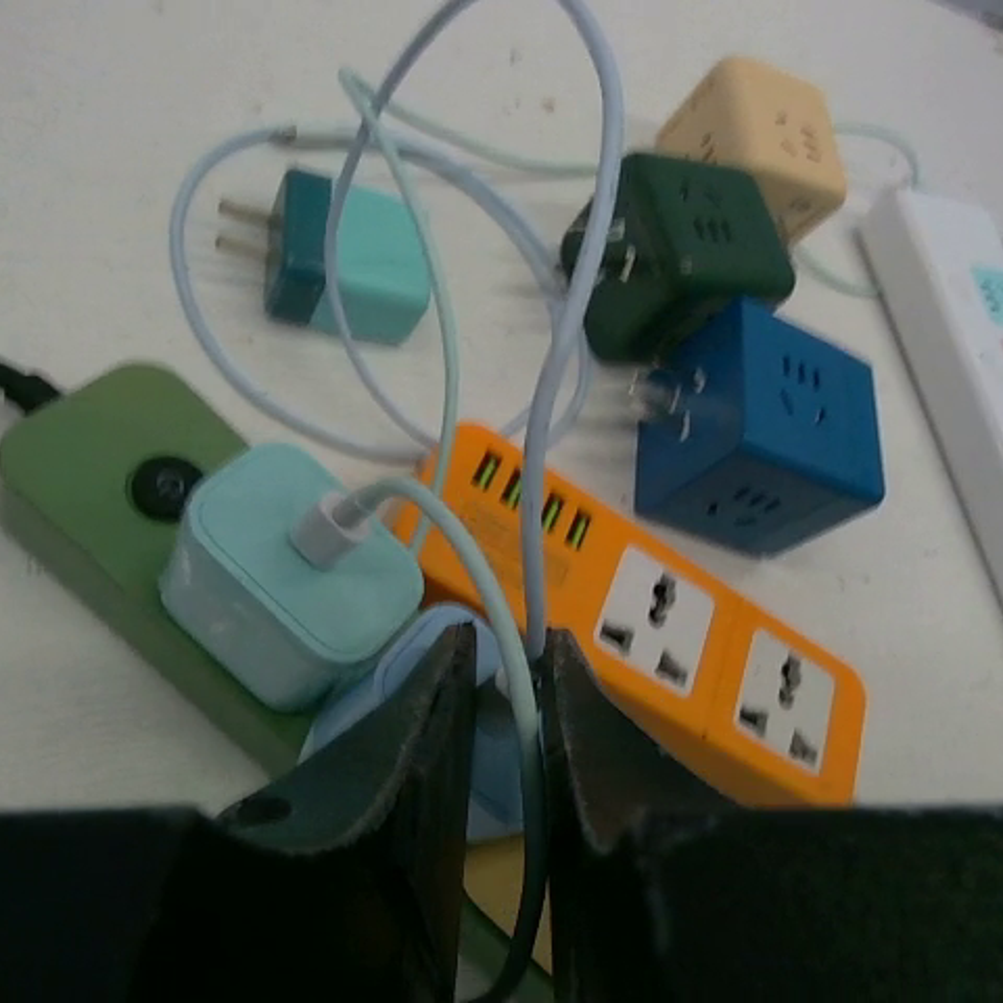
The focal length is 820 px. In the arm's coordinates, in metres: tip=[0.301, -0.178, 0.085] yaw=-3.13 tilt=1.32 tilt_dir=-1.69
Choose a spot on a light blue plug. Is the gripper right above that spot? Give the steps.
Light blue plug: pixel (494, 784)
Spot straight below the gripper: (384, 721)
Error right in the image ≈ 0.001 m
Error up in the image ≈ -0.024 m
Image right, in the arm's axes = (cos(yaw), sin(yaw)) = (cos(-3.13), sin(-3.13)) = (-1.000, -0.012)
Image up, in the arm's axes = (-sin(yaw), cos(yaw)) = (0.012, -1.000)
Move = error right * image right + error up * image up = 0.001 * (-1.000, -0.012) + (-0.024) * (0.012, -1.000) = (-0.001, 0.024) m
Goal = tip + move = (0.301, -0.178) + (-0.001, 0.024) = (0.300, -0.154) m
Length of the move = sqrt((-0.001)^2 + 0.024^2) = 0.024 m
Lined up (within 0.02 m)? 0.024 >= 0.02, so no
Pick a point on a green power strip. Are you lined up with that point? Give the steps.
Green power strip: pixel (113, 454)
Spot straight below the gripper: (384, 721)
Error right in the image ≈ -0.074 m
Error up in the image ≈ 0.047 m
Image right, in the arm's axes = (cos(yaw), sin(yaw)) = (cos(-3.13), sin(-3.13)) = (-1.000, -0.012)
Image up, in the arm's axes = (-sin(yaw), cos(yaw)) = (0.012, -1.000)
Move = error right * image right + error up * image up = -0.074 * (-1.000, -0.012) + 0.047 * (0.012, -1.000) = (0.075, -0.046) m
Goal = tip + move = (0.301, -0.178) + (0.075, -0.046) = (0.376, -0.224) m
Length of the move = sqrt(0.075^2 + (-0.046)^2) = 0.088 m
Lined up (within 0.02 m)? 0.088 >= 0.02, so no
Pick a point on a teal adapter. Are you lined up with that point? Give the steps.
Teal adapter: pixel (295, 627)
Spot straight below the gripper: (384, 721)
Error right in the image ≈ -0.036 m
Error up in the image ≈ 0.001 m
Image right, in the arm's axes = (cos(yaw), sin(yaw)) = (cos(-3.13), sin(-3.13)) = (-1.000, -0.012)
Image up, in the arm's axes = (-sin(yaw), cos(yaw)) = (0.012, -1.000)
Move = error right * image right + error up * image up = -0.036 * (-1.000, -0.012) + 0.001 * (0.012, -1.000) = (0.036, -0.001) m
Goal = tip + move = (0.301, -0.178) + (0.036, -0.001) = (0.337, -0.179) m
Length of the move = sqrt(0.036^2 + (-0.001)^2) = 0.036 m
Lined up (within 0.02 m)? 0.036 >= 0.02, so no
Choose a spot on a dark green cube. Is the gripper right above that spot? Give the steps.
Dark green cube: pixel (694, 241)
Spot straight below the gripper: (384, 721)
Error right in the image ≈ 0.074 m
Error up in the image ≈ 0.151 m
Image right, in the arm's axes = (cos(yaw), sin(yaw)) = (cos(-3.13), sin(-3.13)) = (-1.000, -0.012)
Image up, in the arm's axes = (-sin(yaw), cos(yaw)) = (0.012, -1.000)
Move = error right * image right + error up * image up = 0.074 * (-1.000, -0.012) + 0.151 * (0.012, -1.000) = (-0.072, -0.152) m
Goal = tip + move = (0.301, -0.178) + (-0.072, -0.152) = (0.229, -0.330) m
Length of the move = sqrt((-0.072)^2 + (-0.152)^2) = 0.168 m
Lined up (within 0.02 m)? 0.168 >= 0.02, so no
